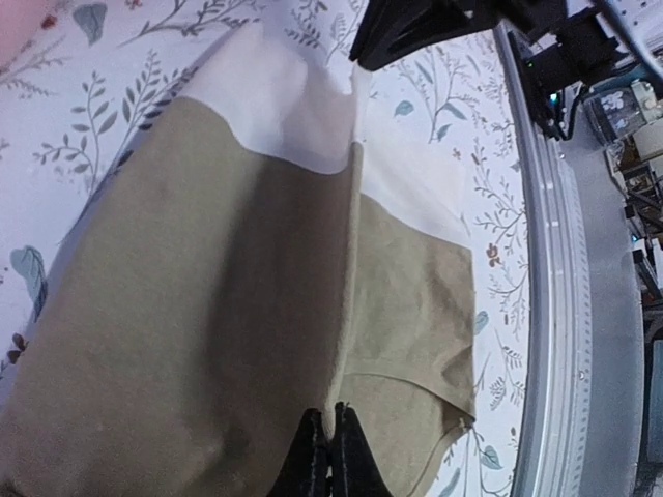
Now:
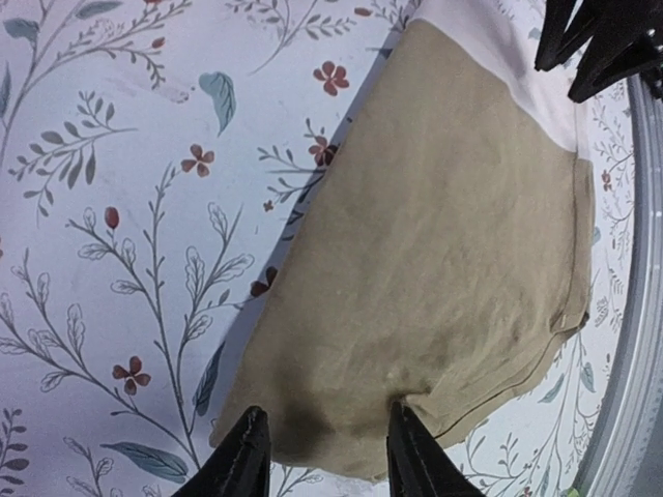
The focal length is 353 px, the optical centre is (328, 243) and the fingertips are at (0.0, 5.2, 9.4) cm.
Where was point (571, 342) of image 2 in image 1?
[462, 438]
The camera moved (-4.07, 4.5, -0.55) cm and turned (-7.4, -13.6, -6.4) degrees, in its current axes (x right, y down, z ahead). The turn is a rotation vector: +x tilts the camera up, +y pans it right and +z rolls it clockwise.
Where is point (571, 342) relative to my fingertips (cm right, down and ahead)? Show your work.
Match in image 1: (462, 438)
Lens distortion: too large to triangulate
Depth by eye ≈ 18.3 cm
Right of the camera ≈ 15.5 cm
Down from the camera ≈ 6.4 cm
Offset = (right, down, depth) - fingertips = (15.5, 6.4, 18.3) - (0.0, 5.2, 9.4) = (15.5, 1.2, 8.9) cm
Would the fingertips close on that exact spot? no
